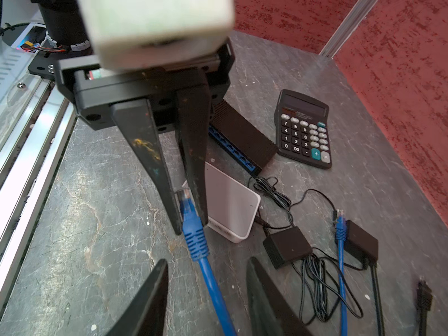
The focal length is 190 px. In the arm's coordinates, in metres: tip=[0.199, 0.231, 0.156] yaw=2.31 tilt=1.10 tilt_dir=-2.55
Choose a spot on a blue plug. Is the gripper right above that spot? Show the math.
Blue plug: pixel (188, 209)
Going straight down, the gripper lands at: (165, 290)
Error right in the picture ≈ -0.006 m, after correcting for the viewing angle (in raw pixels, the point is right of the landing spot)
Error up in the picture ≈ 0.035 m
Picture right, in the arm's axes = (cos(yaw), sin(yaw)) = (cos(2.31), sin(2.31)) = (-0.674, 0.739)
Picture up, in the arm's axes = (-sin(yaw), cos(yaw)) = (-0.739, -0.674)
Move = error right · picture right + error up · picture up = -0.006 · (-0.674, 0.739) + 0.035 · (-0.739, -0.674) = (-0.022, -0.028) m
Target = tip + move = (0.199, 0.231) + (-0.022, -0.028) = (0.177, 0.203) m
Length of the move = √((-0.022)² + (-0.028)²) = 0.036 m
Lined up (within 0.02 m)? 0.036 ≥ 0.02, so no
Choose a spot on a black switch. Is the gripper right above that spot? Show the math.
Black switch: pixel (245, 136)
Going straight down, the gripper lands at: (165, 290)
Error right in the picture ≈ 0.108 m
Error up in the picture ≈ 0.209 m
Picture right, in the arm's axes = (cos(yaw), sin(yaw)) = (cos(2.31), sin(2.31)) = (-0.674, 0.739)
Picture up, in the arm's axes = (-sin(yaw), cos(yaw)) = (-0.739, -0.674)
Move = error right · picture right + error up · picture up = 0.108 · (-0.674, 0.739) + 0.209 · (-0.739, -0.674) = (-0.227, -0.061) m
Target = tip + move = (0.199, 0.231) + (-0.227, -0.061) = (-0.028, 0.170) m
Length of the move = √((-0.227)² + (-0.061)²) = 0.235 m
Lined up (within 0.02 m)? 0.235 ≥ 0.02, so no
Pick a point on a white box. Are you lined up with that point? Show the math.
White box: pixel (230, 203)
Going straight down, the gripper lands at: (165, 290)
Error right in the picture ≈ 0.073 m
Error up in the picture ≈ 0.093 m
Picture right, in the arm's axes = (cos(yaw), sin(yaw)) = (cos(2.31), sin(2.31)) = (-0.674, 0.739)
Picture up, in the arm's axes = (-sin(yaw), cos(yaw)) = (-0.739, -0.674)
Move = error right · picture right + error up · picture up = 0.073 · (-0.674, 0.739) + 0.093 · (-0.739, -0.674) = (-0.118, -0.009) m
Target = tip + move = (0.199, 0.231) + (-0.118, -0.009) = (0.081, 0.222) m
Length of the move = √((-0.118)² + (-0.009)²) = 0.118 m
Lined up (within 0.02 m)? 0.118 ≥ 0.02, so no
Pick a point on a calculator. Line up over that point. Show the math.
Calculator: pixel (302, 130)
Going straight down, the gripper lands at: (165, 290)
Error right in the picture ≈ 0.242 m
Error up in the picture ≈ 0.255 m
Picture right, in the arm's axes = (cos(yaw), sin(yaw)) = (cos(2.31), sin(2.31)) = (-0.674, 0.739)
Picture up, in the arm's axes = (-sin(yaw), cos(yaw)) = (-0.739, -0.674)
Move = error right · picture right + error up · picture up = 0.242 · (-0.674, 0.739) + 0.255 · (-0.739, -0.674) = (-0.352, 0.007) m
Target = tip + move = (0.199, 0.231) + (-0.352, 0.007) = (-0.153, 0.238) m
Length of the move = √((-0.352)² + 0.007²) = 0.352 m
Lined up before moving (within 0.02 m)? 0.352 ≥ 0.02, so no
